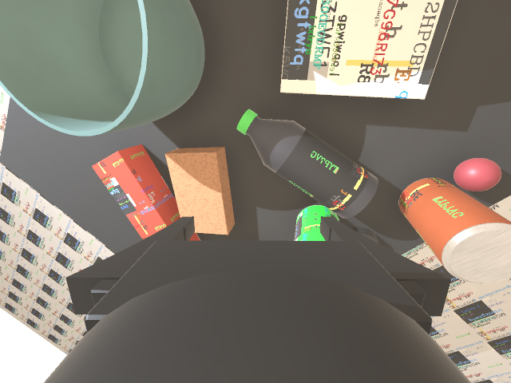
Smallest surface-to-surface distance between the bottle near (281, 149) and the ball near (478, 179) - 0.090 meters
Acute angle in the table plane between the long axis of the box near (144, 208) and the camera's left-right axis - 64°
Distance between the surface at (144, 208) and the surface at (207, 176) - 0.123 meters
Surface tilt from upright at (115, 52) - 90°
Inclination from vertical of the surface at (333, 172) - 64°
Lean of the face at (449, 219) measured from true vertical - 0°
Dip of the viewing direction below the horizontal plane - 63°
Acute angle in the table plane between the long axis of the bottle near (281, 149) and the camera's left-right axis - 31°
